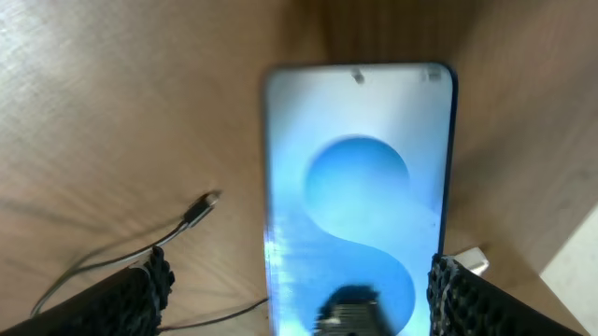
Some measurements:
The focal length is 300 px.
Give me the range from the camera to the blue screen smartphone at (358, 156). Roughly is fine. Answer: 11 cm from the camera.
